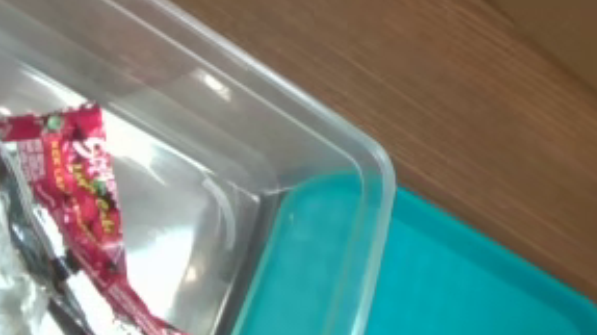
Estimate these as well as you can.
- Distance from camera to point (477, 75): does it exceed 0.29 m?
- Yes
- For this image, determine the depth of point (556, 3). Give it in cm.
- That's 49.2 cm.
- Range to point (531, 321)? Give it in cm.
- 47.7 cm from the camera.
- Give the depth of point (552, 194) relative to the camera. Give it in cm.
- It's 52.0 cm away.
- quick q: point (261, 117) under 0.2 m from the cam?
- No
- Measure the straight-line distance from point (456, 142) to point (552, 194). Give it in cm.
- That's roughly 10.4 cm.
